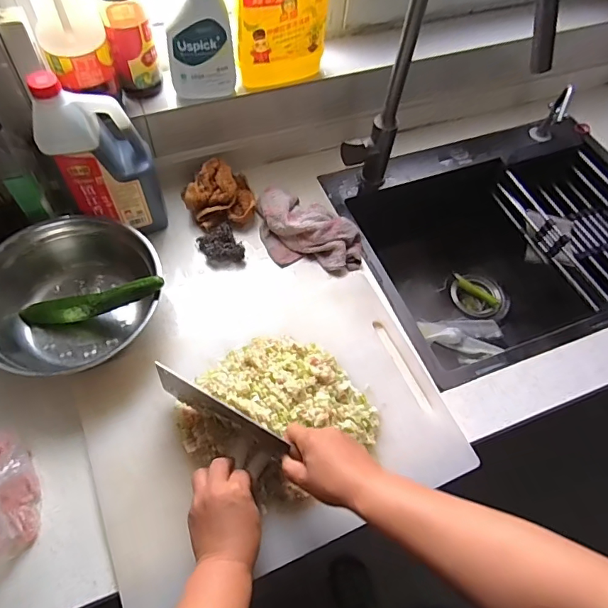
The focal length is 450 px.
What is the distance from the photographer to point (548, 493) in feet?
6.093

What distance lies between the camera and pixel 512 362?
0.719 m

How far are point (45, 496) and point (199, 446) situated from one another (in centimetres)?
20.6

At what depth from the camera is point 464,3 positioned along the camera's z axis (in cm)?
94.3

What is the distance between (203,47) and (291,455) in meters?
0.600

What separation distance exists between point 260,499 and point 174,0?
0.692 metres

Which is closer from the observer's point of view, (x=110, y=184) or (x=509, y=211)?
(x=110, y=184)

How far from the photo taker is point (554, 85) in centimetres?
101.8

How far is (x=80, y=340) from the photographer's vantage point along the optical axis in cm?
67.1

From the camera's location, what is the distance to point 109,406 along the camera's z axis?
2.027ft

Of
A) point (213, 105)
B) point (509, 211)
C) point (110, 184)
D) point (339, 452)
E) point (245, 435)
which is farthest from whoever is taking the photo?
point (509, 211)

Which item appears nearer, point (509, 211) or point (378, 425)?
point (378, 425)

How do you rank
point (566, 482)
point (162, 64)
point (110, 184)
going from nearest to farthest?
point (110, 184) < point (162, 64) < point (566, 482)

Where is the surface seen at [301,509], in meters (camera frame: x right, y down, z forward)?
(-0.004, 0.249, 0.552)

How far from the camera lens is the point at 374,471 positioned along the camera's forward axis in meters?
0.471

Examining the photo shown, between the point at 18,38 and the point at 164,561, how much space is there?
690mm

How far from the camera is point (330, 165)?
2.904 feet

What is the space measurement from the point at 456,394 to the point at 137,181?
576 millimetres

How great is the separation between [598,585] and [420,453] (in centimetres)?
29.9

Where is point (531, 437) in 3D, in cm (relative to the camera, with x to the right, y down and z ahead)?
(92.1, 54.3, 189.7)

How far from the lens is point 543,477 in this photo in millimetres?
1861

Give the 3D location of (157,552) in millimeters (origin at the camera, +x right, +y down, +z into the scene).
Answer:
(-180, 302, 544)
